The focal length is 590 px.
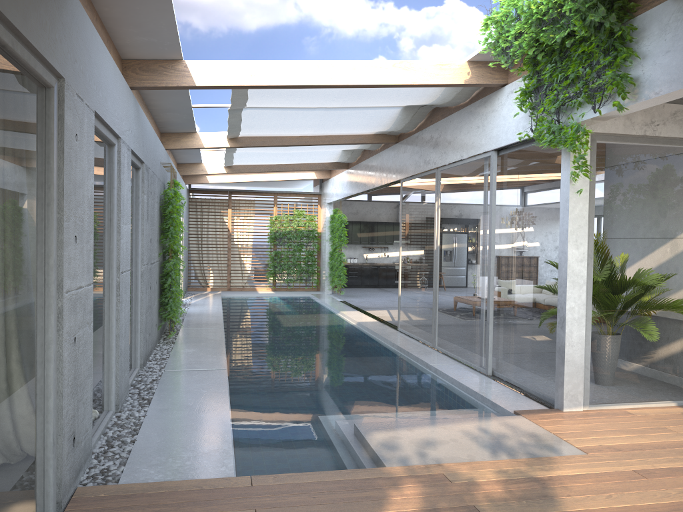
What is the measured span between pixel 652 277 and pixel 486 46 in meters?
2.82

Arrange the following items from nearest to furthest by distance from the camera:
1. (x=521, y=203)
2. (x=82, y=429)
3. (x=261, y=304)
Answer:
(x=82, y=429) < (x=521, y=203) < (x=261, y=304)

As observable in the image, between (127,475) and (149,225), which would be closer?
(127,475)

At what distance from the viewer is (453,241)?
827 cm

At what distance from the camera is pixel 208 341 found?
9.15m

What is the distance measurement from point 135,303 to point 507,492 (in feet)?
15.7

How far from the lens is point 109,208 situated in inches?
203

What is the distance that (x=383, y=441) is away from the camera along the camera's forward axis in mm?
4693

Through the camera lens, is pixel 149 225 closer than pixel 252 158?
Yes

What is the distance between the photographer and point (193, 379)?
6702 mm

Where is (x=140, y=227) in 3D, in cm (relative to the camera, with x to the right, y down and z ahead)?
(-238, -34, 699)

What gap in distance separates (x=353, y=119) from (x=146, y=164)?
345 centimetres

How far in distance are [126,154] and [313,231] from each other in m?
13.0

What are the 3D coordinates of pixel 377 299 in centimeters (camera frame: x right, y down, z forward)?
(102, 121, 1660)

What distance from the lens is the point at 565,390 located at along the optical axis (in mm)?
5605

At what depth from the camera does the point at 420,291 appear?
960cm

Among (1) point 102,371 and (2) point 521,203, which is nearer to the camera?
(1) point 102,371

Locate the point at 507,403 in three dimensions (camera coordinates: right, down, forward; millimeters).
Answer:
(1678, 1489, 5989)

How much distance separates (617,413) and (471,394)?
1519 millimetres

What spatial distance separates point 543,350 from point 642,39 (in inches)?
121

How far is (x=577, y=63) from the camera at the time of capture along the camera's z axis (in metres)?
5.19

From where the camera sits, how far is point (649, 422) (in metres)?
5.31

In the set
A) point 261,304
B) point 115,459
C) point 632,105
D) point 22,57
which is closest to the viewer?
point 22,57
